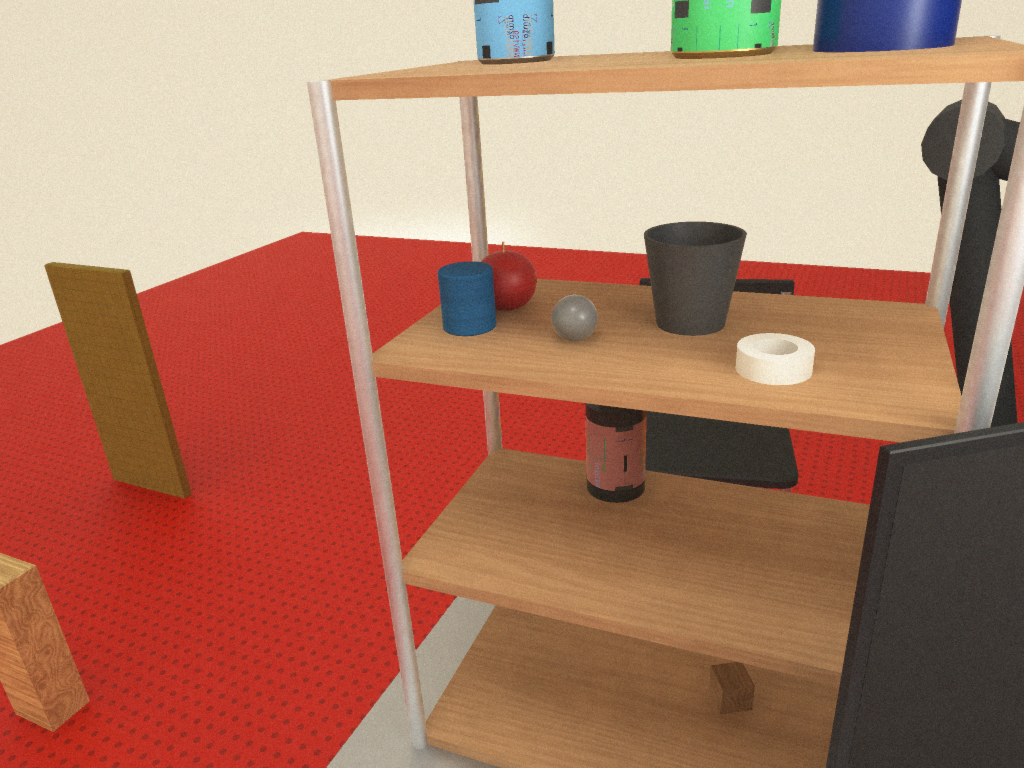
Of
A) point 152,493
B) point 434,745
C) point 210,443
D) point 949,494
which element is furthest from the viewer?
point 210,443

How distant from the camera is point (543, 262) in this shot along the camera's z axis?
542.7cm

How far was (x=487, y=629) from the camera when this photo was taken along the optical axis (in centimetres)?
96.9

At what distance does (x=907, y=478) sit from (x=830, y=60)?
0.235 meters

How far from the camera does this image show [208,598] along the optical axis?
232.8cm

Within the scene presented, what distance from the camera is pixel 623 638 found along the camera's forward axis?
3.089 ft

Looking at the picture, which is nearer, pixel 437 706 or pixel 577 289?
pixel 577 289

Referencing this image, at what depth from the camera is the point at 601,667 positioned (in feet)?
2.957

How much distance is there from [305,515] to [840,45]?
98.24 inches

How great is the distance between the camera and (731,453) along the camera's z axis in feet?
6.688

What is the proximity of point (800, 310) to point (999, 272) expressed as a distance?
262 millimetres

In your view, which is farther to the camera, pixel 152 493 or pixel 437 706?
pixel 152 493

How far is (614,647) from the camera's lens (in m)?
0.929

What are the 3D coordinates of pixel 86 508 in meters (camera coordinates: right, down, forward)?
(-1.575, 0.461, 2.828)

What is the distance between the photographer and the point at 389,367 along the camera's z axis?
0.637 metres

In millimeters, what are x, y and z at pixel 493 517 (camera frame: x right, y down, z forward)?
(-20, 141, 809)

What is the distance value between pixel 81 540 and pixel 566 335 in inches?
101.92
